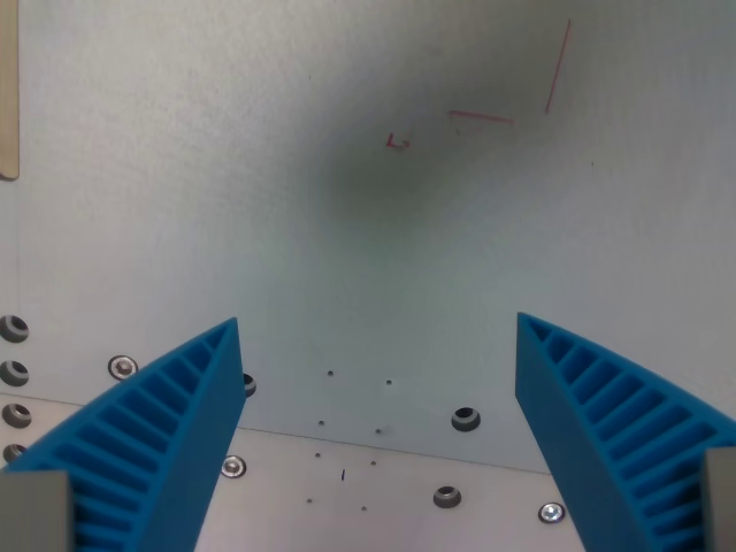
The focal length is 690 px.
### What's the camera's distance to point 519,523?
44.3 centimeters

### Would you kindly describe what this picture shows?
Two blue ribbed gripper fingers reach over a mostly bare grey metal surface with red marks, holes and screws, and a pale wooden piece sits at the upper left edge.

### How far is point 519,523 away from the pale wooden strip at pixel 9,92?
38.2 centimeters

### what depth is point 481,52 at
34.4 centimeters

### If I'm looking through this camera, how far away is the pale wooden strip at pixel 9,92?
35.4 centimeters

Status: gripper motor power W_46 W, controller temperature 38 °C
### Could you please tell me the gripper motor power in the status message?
W_46 W

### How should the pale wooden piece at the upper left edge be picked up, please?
Grip it across its narrow width

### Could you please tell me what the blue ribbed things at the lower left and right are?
Gripper fingers

